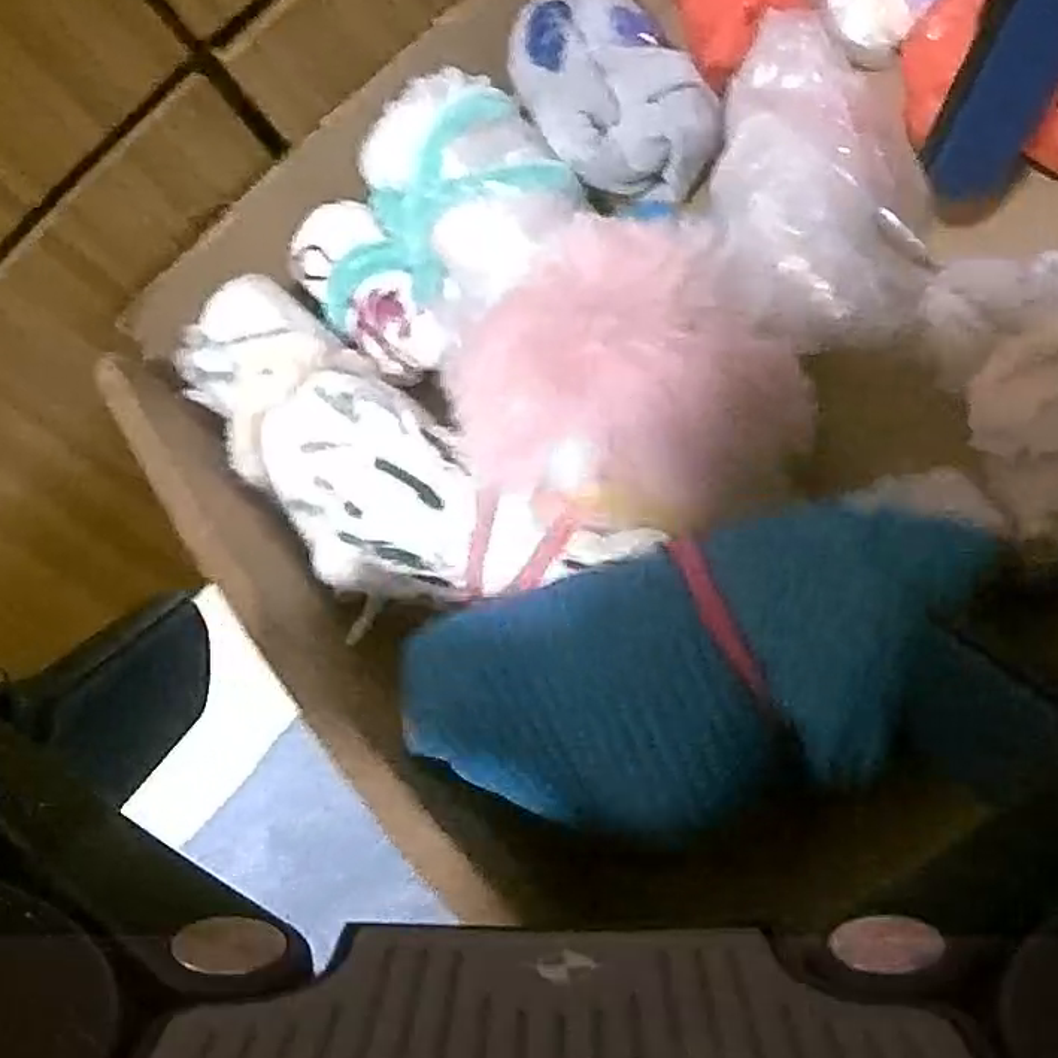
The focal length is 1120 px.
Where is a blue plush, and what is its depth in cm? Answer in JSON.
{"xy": [587, 699], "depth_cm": 16.1}
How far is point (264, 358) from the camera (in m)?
0.244
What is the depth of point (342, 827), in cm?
21.2
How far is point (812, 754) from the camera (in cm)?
15.3
